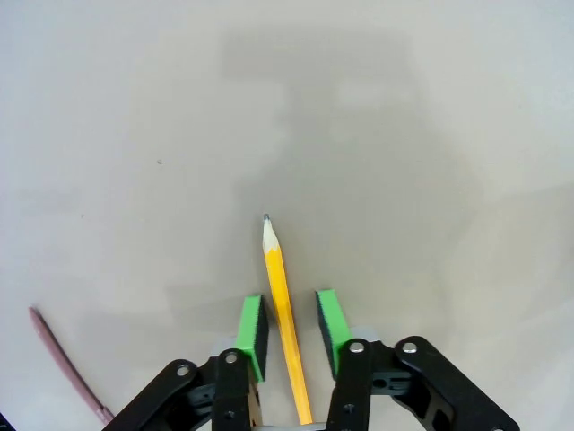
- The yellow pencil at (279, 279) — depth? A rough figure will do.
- About 6 inches.
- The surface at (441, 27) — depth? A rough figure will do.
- About 4 inches.
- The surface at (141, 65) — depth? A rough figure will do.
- About 5 inches.
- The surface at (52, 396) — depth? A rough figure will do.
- About 8 inches.
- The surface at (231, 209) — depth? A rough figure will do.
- About 6 inches.
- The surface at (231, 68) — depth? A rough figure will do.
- About 5 inches.
